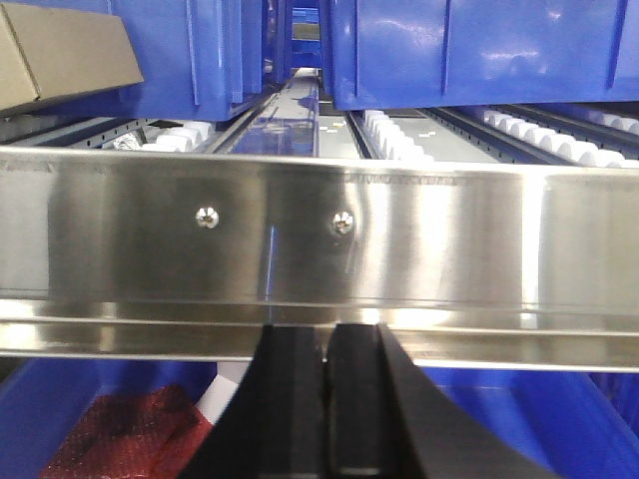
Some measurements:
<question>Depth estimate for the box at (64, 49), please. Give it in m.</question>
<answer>The box at (64, 49) sits 0.318 m from the camera.</answer>
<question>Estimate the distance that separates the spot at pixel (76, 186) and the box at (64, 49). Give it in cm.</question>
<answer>The distance of the spot at pixel (76, 186) from the box at (64, 49) is about 16.0 cm.</answer>
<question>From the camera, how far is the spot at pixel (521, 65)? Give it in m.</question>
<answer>The spot at pixel (521, 65) appears at a camera distance of 0.554 m.</answer>
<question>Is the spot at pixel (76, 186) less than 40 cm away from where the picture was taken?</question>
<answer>Yes.</answer>
